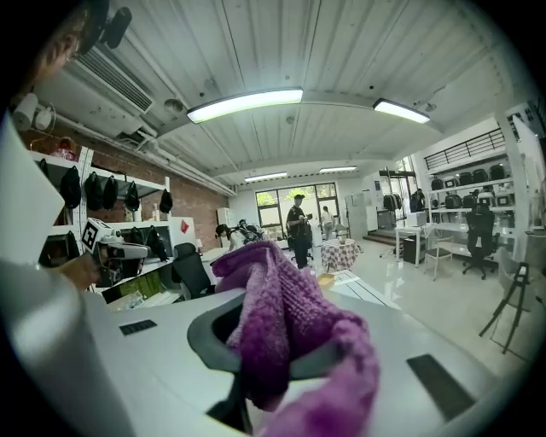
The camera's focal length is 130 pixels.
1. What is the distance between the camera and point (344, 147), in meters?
3.159 meters
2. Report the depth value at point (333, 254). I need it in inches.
85.5 inches
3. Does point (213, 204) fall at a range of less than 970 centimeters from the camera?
Yep
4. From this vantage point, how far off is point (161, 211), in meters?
1.333 meters
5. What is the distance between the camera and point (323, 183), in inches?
193.4 inches
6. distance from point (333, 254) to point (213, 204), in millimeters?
3965 millimeters
